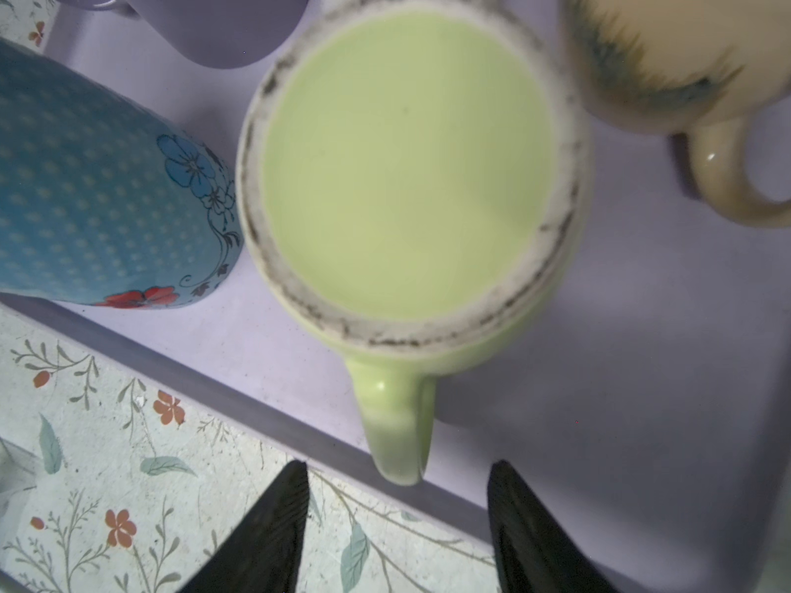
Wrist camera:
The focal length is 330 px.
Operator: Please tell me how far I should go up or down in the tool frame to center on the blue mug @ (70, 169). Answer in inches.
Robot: up 2.9 in
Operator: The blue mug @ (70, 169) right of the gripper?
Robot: no
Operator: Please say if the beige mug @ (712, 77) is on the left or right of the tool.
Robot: right
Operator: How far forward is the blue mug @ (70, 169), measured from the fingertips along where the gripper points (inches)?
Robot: 1.5 in
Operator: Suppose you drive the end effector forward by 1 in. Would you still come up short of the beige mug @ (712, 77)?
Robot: yes
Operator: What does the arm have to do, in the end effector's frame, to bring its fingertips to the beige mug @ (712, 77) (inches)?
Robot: right 3.8 in, up 3.8 in and forward 2.1 in
